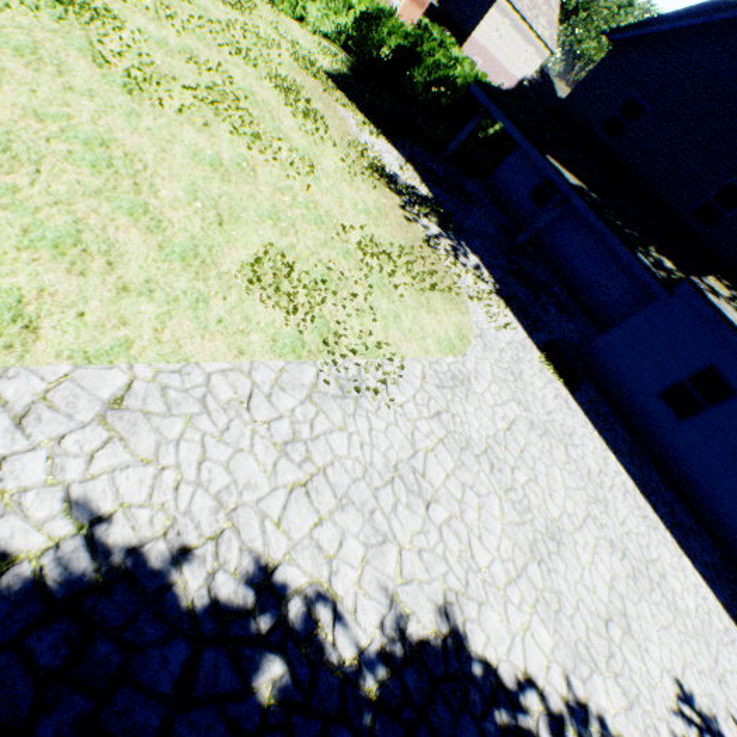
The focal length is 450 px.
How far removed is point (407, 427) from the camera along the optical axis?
684 centimetres

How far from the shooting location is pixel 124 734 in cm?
300

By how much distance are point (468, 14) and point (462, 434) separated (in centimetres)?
4467

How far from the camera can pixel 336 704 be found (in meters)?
3.98

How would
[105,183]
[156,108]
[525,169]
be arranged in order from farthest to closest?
[525,169], [156,108], [105,183]

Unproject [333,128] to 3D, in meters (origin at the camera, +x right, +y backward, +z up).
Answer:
(-1.05, -12.78, 7.01)

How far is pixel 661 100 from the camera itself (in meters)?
16.9

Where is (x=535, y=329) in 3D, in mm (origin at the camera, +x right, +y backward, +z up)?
(4802, -13310, 1165)

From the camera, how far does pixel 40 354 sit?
13.1ft

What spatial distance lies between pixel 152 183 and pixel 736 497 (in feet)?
49.0

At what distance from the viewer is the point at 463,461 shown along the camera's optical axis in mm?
7253

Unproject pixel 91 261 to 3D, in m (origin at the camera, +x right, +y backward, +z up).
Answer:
(-3.17, -4.91, 1.22)

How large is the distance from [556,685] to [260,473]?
14.7 ft

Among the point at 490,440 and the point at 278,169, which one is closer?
the point at 490,440

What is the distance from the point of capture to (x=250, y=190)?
7.95 m

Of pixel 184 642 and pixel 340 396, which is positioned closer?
pixel 184 642

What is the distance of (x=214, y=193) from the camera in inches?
283

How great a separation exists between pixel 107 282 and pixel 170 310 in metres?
0.73

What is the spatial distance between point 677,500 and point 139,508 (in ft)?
43.0

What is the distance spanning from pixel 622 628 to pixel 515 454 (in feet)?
9.65

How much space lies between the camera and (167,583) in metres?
3.64

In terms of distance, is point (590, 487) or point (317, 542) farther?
point (590, 487)

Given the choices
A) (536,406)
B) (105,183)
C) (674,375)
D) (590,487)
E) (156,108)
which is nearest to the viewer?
(105,183)
